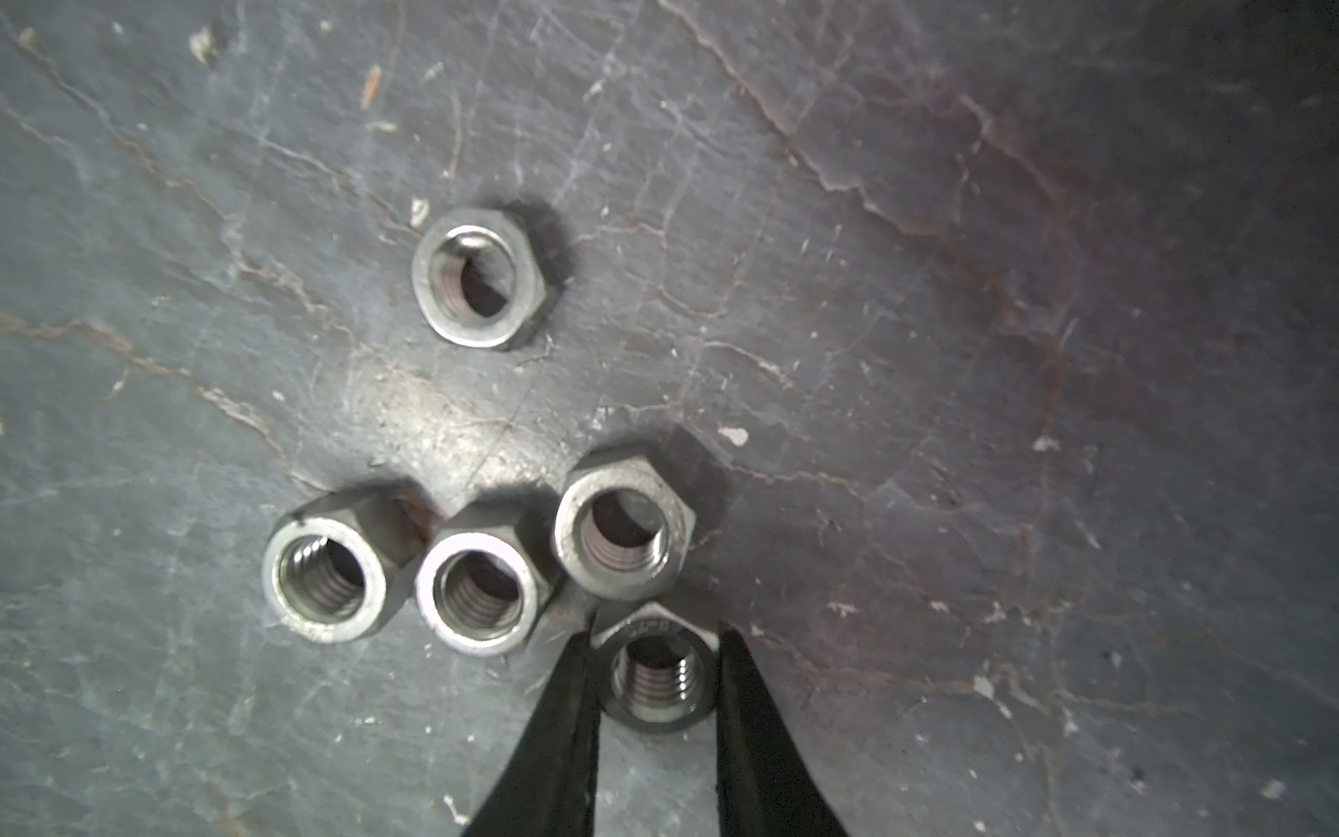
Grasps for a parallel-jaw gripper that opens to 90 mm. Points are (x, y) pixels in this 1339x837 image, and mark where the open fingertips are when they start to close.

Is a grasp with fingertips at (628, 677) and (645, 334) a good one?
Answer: Yes

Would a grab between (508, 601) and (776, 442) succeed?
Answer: No

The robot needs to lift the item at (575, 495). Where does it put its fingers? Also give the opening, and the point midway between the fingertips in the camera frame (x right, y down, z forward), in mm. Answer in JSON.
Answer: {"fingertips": [[489, 397], [759, 627]], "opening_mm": 68, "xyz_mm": [-6, 21, 91]}

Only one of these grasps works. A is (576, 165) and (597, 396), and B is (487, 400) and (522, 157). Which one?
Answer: B

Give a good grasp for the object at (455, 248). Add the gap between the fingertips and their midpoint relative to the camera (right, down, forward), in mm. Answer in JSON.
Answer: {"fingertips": [[486, 407], [512, 146]], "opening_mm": 44, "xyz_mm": [-29, -20, 86]}

